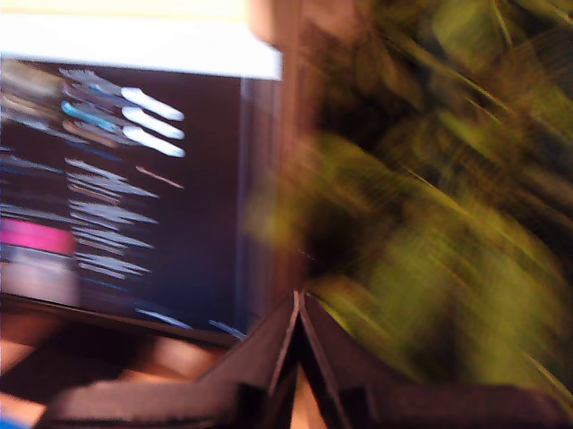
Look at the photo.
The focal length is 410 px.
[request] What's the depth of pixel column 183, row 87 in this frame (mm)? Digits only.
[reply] 416
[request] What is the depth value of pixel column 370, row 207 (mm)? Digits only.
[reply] 487
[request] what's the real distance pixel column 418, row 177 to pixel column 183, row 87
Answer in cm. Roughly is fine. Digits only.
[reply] 28
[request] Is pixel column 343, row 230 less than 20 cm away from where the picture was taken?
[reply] No.
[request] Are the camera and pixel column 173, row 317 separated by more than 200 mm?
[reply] Yes.
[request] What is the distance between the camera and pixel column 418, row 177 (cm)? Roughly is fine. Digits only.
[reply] 47
